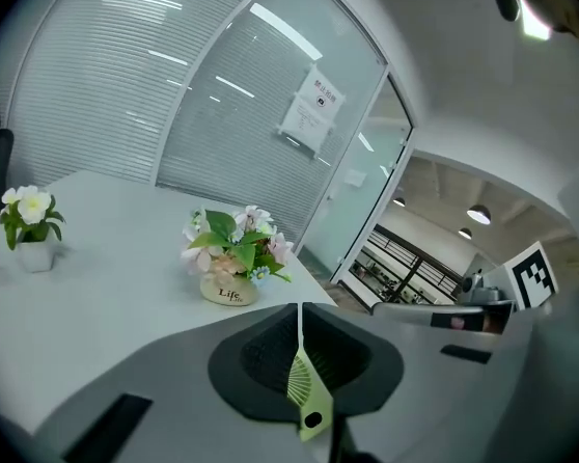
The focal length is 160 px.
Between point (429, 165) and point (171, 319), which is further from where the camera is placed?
point (429, 165)

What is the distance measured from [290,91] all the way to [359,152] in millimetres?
1511

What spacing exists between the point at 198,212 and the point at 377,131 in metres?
2.248

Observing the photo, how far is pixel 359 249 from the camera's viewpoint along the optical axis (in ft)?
6.290

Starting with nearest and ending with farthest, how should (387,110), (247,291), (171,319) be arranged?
(171,319) → (247,291) → (387,110)

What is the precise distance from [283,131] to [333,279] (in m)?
1.890

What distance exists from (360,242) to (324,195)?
1.003 m

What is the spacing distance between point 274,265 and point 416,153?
239.8 centimetres

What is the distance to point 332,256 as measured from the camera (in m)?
2.118

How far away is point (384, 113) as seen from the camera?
4.635 feet

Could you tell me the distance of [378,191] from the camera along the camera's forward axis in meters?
1.722

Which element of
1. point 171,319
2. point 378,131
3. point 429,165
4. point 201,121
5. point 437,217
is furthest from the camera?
point 437,217

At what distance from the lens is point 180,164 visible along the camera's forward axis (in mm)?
650

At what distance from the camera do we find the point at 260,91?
64.3 centimetres

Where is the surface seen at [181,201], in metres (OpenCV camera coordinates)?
(-0.476, -0.127, 0.609)

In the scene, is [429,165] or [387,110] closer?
[387,110]

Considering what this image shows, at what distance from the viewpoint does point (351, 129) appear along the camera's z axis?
100.7cm

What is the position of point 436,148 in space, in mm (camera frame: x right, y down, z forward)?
(1774, -1006, 1318)

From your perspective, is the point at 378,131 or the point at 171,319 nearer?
the point at 171,319

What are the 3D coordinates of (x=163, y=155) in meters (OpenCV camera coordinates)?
(-0.600, -0.356, 0.587)

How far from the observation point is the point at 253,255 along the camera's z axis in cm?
18.5

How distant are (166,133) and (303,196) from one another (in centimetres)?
90.3

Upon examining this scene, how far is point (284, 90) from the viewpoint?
0.688 meters
